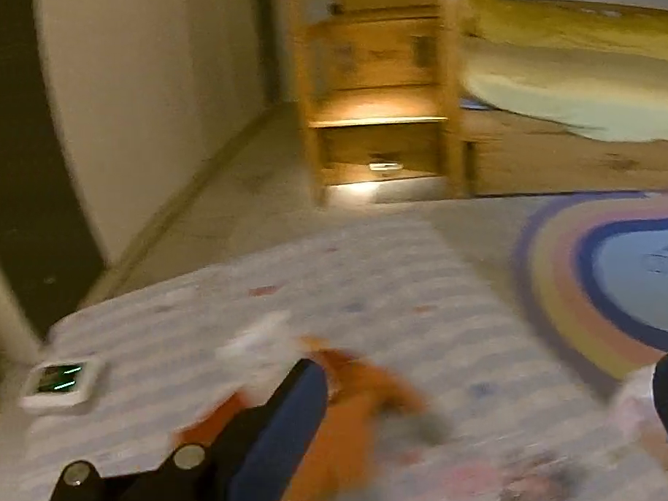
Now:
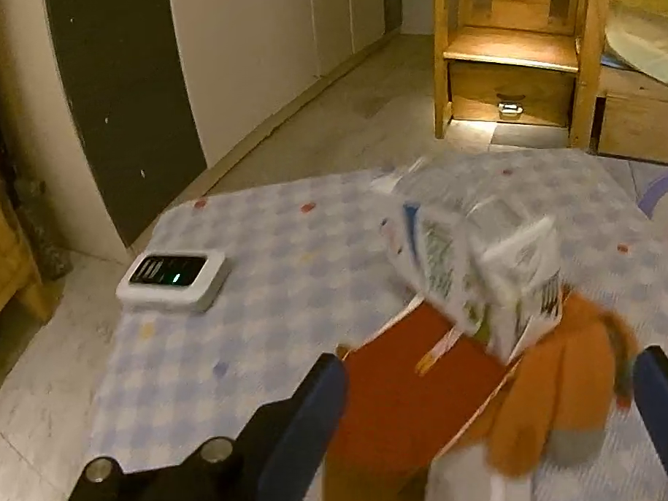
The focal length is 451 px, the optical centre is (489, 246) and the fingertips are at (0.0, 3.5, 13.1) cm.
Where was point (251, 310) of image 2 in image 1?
[121, 407]
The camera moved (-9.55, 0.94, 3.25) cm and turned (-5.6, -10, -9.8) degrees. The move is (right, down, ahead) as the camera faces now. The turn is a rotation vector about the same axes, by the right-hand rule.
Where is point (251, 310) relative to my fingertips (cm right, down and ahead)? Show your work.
Same point in image 1: (121, 407)
Lens distortion: too large to triangulate
Depth by eye ≈ 27.3 cm
Right of the camera ≈ -16.1 cm
Down from the camera ≈ 4.4 cm
Offset = (right, down, depth) − fingertips = (-16.1, 4.4, 27.3) − (0.0, 3.5, 13.1) = (-16.1, 0.9, 14.2) cm
Between the fingers? no
